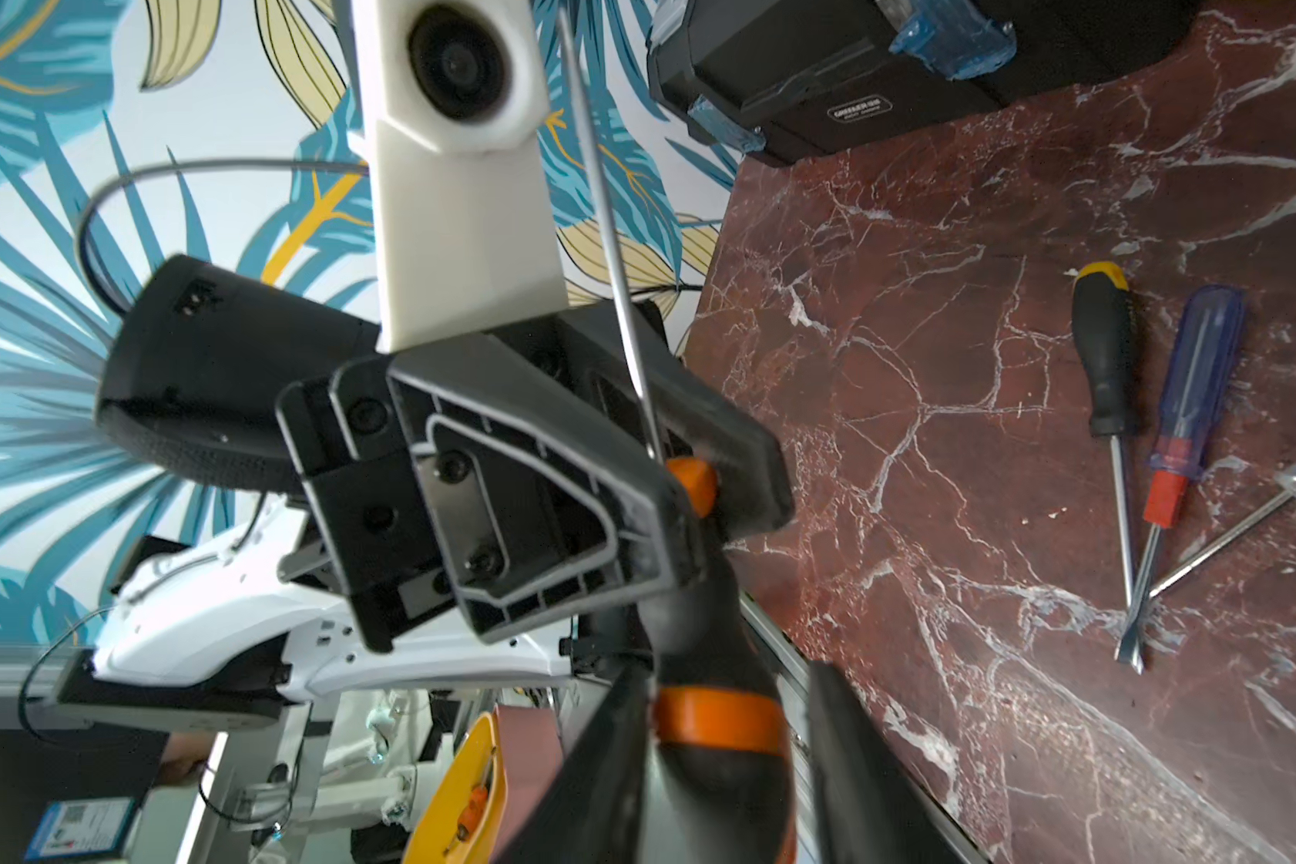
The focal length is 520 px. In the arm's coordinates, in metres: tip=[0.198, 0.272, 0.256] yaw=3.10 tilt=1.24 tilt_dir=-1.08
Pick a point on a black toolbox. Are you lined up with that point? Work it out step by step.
Black toolbox: at (772, 46)
Where the gripper would land if lowered straight down: (1210, 694)
Error right in the picture ≈ -0.074 m
Error up in the picture ≈ 0.376 m
Picture right, in the arm's axes = (cos(yaw), sin(yaw)) = (cos(3.10), sin(3.10)) = (-0.999, 0.042)
Picture up, in the arm's axes = (-sin(yaw), cos(yaw)) = (-0.042, -0.999)
Move = error right * picture right + error up * picture up = -0.074 * (-0.999, 0.042) + 0.376 * (-0.042, -0.999) = (0.058, -0.379) m
New position = tip + move = (0.198, 0.272) + (0.058, -0.379) = (0.256, -0.107) m
Distance to move = sqrt(0.058^2 + (-0.379)^2) = 0.383 m
Lined up (within 0.02 m)? 0.383 >= 0.02, so no
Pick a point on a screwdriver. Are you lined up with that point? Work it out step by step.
Screwdriver: at (1204, 354)
Where the gripper would land if lowered straight down: (1210, 694)
Error right in the picture ≈ 0.047 m
Error up in the picture ≈ 0.125 m
Picture right, in the arm's axes = (cos(yaw), sin(yaw)) = (cos(3.10), sin(3.10)) = (-0.999, 0.042)
Picture up, in the arm's axes = (-sin(yaw), cos(yaw)) = (-0.042, -0.999)
Move = error right * picture right + error up * picture up = 0.047 * (-0.999, 0.042) + 0.125 * (-0.042, -0.999) = (-0.052, -0.123) m
New position = tip + move = (0.198, 0.272) + (-0.052, -0.123) = (0.146, 0.149) m
Distance to move = sqrt((-0.052)^2 + (-0.123)^2) = 0.134 m
Lined up (within 0.02 m)? 0.134 >= 0.02, so no
